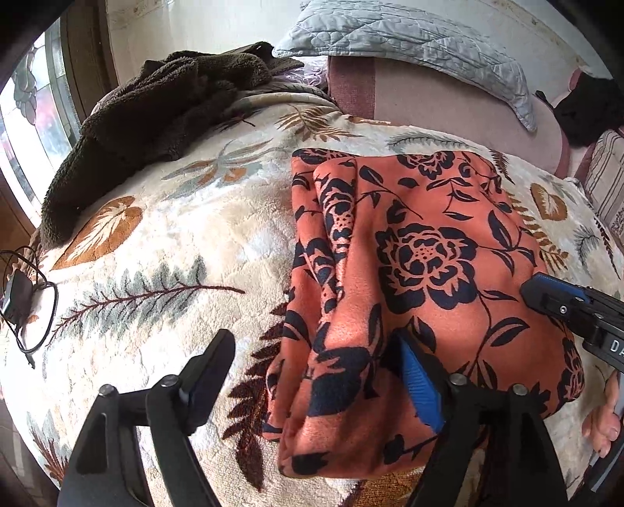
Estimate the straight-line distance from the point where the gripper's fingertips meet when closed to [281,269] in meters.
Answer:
0.054

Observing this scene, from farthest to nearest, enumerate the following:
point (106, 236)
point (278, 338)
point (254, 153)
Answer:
point (254, 153)
point (106, 236)
point (278, 338)

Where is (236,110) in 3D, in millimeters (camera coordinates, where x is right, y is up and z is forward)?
(-139, 297, 364)

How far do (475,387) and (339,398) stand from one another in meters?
0.050

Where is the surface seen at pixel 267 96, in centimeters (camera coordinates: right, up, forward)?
(-8.5, 33.4, 37.4)

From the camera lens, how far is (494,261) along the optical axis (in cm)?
11.7

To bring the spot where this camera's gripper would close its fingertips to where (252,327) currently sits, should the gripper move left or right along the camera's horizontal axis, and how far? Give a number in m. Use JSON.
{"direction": "left", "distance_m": 0.036}

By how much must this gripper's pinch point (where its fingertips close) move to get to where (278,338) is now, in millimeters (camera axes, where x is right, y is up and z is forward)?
(-20, -8, 10)

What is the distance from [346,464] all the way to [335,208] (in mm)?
129

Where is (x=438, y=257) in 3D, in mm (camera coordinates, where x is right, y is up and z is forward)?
(75, 7, 126)

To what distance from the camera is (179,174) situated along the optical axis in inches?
10.35

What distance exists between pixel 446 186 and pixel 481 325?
12.4cm

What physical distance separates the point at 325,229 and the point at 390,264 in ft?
0.144

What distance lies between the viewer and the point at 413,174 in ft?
0.593

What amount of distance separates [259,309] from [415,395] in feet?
0.351

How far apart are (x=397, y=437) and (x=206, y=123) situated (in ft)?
1.529

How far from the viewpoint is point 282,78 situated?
42.3 centimetres

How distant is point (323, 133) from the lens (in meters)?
0.336

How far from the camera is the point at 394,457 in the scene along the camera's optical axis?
72mm

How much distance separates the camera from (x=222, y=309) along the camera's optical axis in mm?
150

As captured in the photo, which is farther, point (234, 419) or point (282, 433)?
point (234, 419)

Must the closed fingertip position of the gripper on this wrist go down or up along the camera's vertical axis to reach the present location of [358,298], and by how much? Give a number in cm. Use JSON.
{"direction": "up", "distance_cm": 2.2}

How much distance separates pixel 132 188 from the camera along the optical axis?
258 mm

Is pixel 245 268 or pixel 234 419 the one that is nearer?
pixel 234 419

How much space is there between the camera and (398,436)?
7.7 centimetres

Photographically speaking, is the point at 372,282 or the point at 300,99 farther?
the point at 300,99

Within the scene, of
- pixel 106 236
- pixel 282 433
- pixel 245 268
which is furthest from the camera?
pixel 106 236
